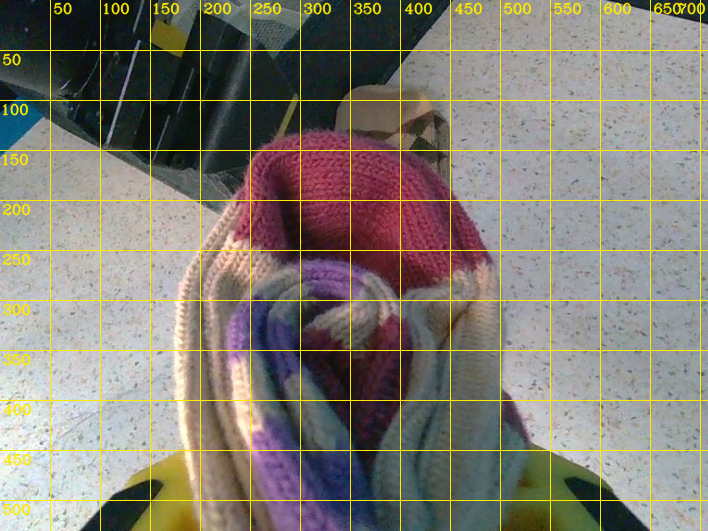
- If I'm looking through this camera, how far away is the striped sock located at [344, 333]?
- approximately 7.2 cm
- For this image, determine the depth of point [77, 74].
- approximately 16.2 cm
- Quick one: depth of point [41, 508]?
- approximately 28.3 cm
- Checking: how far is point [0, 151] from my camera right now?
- approximately 44.2 cm
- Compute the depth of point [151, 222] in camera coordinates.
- approximately 36.3 cm
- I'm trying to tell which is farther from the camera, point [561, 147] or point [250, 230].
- point [561, 147]
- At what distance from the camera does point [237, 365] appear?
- approximately 6.1 cm
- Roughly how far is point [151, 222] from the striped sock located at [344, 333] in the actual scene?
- approximately 34.1 cm
